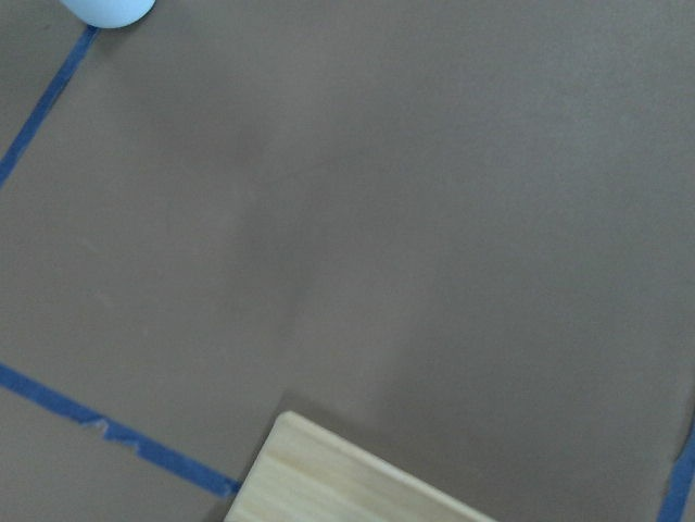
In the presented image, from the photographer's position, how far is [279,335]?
26.3 cm

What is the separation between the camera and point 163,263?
0.902ft

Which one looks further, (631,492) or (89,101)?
(89,101)

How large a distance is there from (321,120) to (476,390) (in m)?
0.170

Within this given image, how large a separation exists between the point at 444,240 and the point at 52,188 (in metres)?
0.225

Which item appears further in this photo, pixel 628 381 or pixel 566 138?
pixel 566 138

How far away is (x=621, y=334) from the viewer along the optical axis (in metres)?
0.255

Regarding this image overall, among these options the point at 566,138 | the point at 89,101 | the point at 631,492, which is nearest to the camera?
the point at 631,492

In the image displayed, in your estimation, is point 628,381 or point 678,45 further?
point 678,45

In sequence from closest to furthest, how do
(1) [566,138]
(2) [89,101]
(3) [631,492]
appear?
(3) [631,492] < (1) [566,138] < (2) [89,101]

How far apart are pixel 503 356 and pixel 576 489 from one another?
7.0 centimetres

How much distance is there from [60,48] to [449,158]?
9.74 inches

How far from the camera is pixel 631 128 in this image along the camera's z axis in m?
0.279

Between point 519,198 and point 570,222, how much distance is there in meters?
0.029

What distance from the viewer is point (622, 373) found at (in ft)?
0.822

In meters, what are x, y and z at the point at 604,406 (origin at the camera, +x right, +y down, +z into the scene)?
(0.126, 0.072, 0.248)

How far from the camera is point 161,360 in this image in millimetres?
263

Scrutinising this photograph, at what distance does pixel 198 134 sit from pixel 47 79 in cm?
10.4

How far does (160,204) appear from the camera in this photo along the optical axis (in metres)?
0.283

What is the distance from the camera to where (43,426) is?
0.258 m

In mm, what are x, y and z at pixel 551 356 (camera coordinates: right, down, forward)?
(102, 49, 254)

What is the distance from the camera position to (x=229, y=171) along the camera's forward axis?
0.285 meters

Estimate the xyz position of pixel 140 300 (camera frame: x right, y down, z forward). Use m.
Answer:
(-0.112, 0.022, 0.271)
